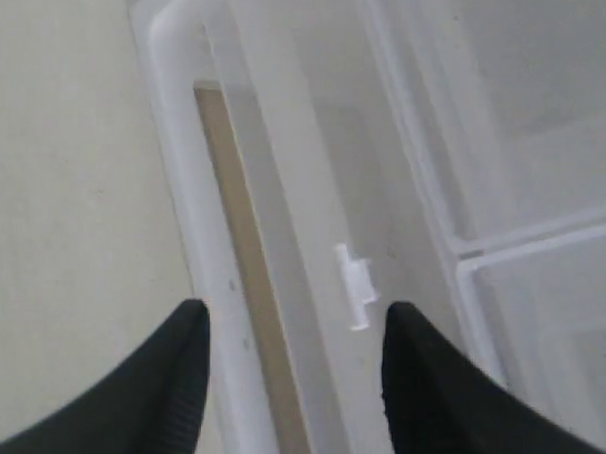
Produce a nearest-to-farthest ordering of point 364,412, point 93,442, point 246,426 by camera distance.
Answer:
point 93,442 < point 364,412 < point 246,426

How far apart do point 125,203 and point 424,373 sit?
0.205 m

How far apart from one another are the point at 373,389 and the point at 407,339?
128 mm

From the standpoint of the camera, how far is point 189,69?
291 mm

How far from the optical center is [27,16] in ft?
0.838

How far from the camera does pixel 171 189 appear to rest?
28.4 cm

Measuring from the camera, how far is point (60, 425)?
7.2 centimetres

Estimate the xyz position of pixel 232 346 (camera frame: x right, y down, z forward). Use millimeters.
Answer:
(-35, 59, 280)

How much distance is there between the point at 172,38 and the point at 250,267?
12.7 cm

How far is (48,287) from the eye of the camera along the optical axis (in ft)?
0.743

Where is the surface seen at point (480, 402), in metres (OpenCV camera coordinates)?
(0.025, 0.025, 0.081)

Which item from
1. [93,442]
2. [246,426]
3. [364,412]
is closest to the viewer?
[93,442]

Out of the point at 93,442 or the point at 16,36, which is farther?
the point at 16,36

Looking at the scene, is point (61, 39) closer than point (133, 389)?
No

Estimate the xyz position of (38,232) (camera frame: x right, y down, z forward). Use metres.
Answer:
(-0.109, 0.002, 0.230)

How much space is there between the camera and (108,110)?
272 millimetres

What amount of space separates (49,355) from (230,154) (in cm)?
14.3

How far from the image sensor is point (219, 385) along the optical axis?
270 millimetres

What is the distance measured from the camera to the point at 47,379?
0.217 m

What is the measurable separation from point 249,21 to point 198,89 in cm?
7.5

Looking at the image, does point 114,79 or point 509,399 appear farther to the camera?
point 114,79

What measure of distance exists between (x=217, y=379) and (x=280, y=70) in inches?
5.83

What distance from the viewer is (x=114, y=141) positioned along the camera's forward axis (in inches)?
10.61
